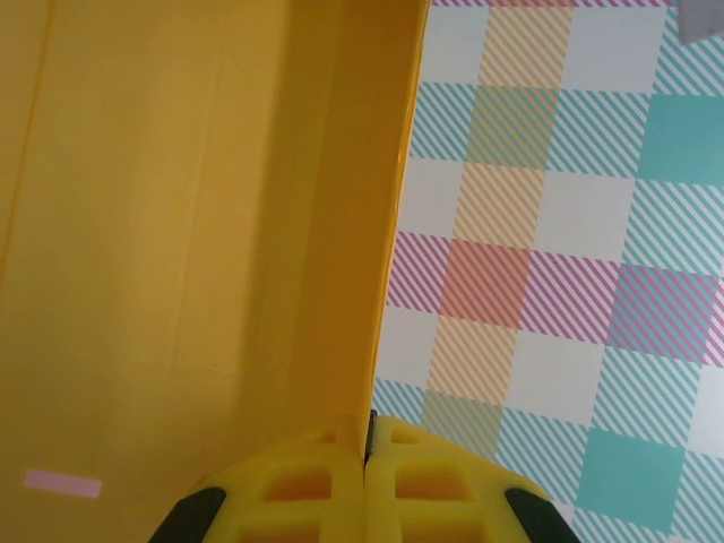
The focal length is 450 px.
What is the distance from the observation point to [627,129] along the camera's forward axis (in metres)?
0.454

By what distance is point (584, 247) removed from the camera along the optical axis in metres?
0.466

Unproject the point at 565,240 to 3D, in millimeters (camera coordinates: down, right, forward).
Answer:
(-35, 222, 471)

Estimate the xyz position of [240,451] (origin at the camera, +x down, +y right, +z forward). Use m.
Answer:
(0.053, -0.034, 0.130)

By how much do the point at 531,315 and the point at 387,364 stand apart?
0.171m

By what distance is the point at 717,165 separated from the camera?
0.431 metres

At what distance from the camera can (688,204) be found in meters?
0.438

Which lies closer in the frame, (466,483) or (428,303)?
(466,483)

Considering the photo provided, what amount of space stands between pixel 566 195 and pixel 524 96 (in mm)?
117

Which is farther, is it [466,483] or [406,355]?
[406,355]

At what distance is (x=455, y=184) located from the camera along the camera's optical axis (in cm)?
50.4

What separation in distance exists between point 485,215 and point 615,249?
0.136 meters

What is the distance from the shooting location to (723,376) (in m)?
0.430

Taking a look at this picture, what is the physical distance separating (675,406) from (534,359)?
0.457 feet

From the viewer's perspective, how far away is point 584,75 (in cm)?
46.6

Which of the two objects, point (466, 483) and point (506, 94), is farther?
point (506, 94)

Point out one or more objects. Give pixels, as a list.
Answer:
- upright yellow wall [192, 226]

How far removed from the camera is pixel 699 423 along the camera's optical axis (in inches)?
17.17
